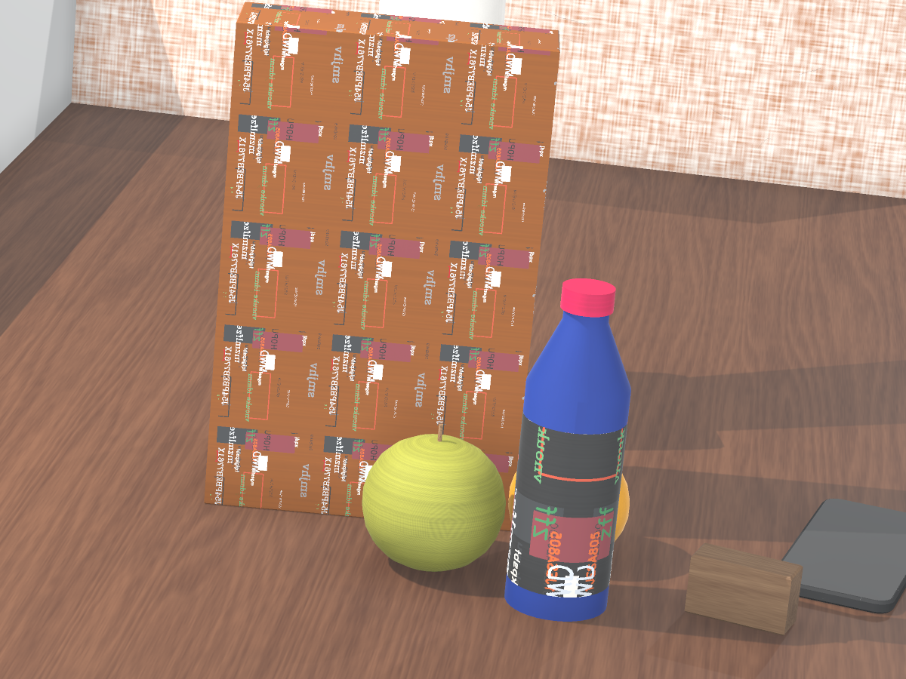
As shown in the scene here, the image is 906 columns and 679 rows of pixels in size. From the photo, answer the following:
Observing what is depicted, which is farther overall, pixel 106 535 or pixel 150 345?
pixel 150 345

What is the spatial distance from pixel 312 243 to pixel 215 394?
0.113 meters

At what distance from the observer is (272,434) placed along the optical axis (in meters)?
1.850

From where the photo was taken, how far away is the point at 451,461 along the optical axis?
1.765 metres

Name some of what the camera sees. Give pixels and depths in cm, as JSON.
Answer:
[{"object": "bottle", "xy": [570, 464], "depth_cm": 171.3}, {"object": "block", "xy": [744, 588], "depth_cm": 175.3}]

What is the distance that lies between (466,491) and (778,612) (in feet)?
0.628

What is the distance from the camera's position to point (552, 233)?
97.93 inches

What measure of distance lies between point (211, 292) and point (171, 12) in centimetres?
52.2

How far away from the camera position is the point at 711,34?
2.663 m

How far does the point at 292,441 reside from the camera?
1851 mm

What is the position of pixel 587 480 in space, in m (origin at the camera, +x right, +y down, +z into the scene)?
(0.075, 0.080, 1.718)

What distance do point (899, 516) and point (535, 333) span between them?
398 millimetres

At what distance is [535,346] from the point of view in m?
2.208

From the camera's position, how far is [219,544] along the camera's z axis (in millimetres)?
1807

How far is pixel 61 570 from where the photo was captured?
175.0 cm

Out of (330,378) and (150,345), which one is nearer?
(330,378)

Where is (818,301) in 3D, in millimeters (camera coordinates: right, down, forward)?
(284, -30, 2375)

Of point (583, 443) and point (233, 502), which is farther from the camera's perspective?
point (233, 502)
